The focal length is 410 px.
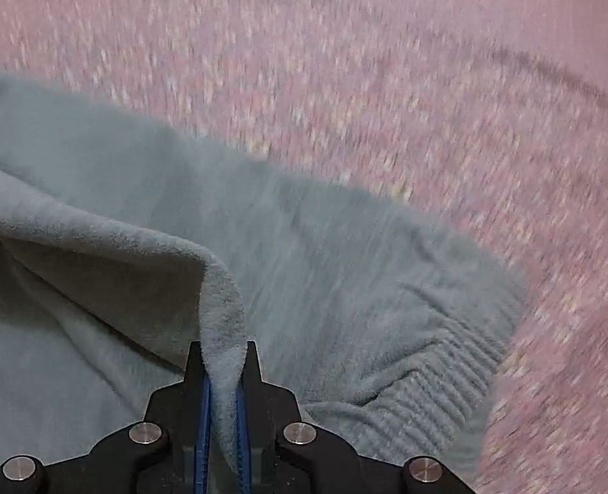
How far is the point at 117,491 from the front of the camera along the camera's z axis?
0.178 feet

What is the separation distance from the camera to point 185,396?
0.086 meters

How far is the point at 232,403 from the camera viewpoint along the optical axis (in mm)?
91

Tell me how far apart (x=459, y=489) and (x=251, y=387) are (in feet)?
0.171

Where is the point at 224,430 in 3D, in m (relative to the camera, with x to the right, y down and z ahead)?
(-0.017, 0.044, 0.088)

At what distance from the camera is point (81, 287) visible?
114mm

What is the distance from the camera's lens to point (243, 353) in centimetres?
9.8

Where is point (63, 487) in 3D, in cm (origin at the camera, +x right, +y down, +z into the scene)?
(-4.2, 4.5, 5.6)

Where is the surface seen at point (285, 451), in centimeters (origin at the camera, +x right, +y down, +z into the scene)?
(-0.2, 4.0, 7.3)

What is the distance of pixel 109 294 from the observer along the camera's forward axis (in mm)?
113

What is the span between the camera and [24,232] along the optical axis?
0.328 ft

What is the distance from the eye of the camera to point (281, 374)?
0.381 feet

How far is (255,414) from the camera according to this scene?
83 mm
